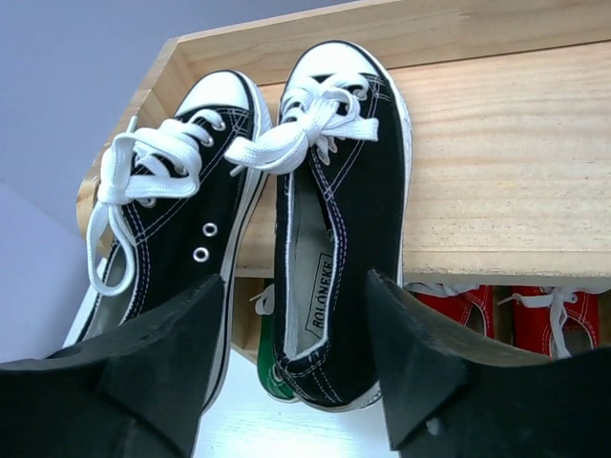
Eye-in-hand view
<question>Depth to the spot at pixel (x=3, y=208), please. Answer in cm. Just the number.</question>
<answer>71.6</answer>
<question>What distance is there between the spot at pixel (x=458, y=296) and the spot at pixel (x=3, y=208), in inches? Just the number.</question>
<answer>32.2</answer>
